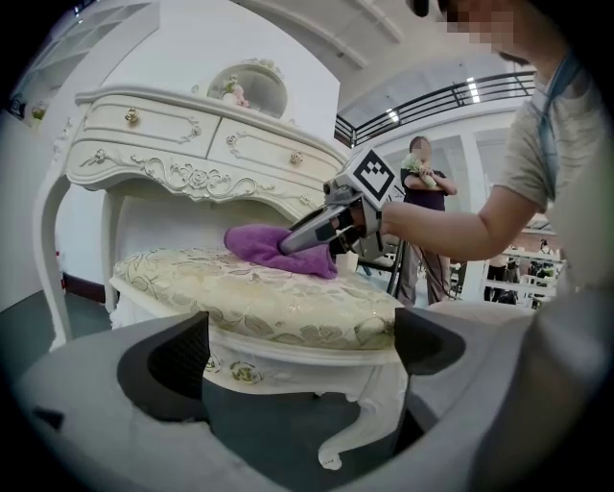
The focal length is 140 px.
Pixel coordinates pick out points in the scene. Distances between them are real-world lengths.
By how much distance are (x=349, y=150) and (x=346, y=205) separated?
3.760m

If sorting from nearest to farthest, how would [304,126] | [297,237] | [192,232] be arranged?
[297,237] → [192,232] → [304,126]

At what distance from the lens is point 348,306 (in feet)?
0.334

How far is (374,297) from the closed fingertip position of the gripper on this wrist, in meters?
0.055

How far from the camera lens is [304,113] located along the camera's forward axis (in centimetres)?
77.3

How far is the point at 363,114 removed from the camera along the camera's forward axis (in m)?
3.451

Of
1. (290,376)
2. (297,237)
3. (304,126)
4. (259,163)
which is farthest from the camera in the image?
(304,126)

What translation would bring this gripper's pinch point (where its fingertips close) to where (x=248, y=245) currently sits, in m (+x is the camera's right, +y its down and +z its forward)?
(-0.086, -0.050, 0.077)

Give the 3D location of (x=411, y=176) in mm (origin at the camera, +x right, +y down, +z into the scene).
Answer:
(752, -484, 862)

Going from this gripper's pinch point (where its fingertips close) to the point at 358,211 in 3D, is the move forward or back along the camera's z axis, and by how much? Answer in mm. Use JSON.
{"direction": "forward", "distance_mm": 79}

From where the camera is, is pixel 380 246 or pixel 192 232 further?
pixel 192 232

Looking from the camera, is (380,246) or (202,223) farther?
(202,223)

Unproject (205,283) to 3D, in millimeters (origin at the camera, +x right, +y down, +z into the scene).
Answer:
(-79, 32, 99)

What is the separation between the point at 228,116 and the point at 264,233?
32.1cm

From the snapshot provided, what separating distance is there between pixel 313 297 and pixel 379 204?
0.476 feet

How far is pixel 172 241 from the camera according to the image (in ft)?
1.762

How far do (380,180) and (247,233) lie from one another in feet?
0.631

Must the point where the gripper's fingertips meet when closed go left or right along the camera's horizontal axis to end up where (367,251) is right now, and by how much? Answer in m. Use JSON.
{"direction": "right", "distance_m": 0.087}

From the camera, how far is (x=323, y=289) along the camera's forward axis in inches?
4.88

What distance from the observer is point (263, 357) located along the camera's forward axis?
0.083 metres

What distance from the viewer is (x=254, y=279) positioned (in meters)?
0.124

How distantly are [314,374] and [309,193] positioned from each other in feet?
1.205

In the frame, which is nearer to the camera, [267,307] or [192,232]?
[267,307]

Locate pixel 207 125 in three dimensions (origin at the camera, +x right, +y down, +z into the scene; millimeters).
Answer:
(-227, -271, 239)

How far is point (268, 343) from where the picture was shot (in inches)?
3.21

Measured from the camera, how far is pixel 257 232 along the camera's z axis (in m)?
0.191

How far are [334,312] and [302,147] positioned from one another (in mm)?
401
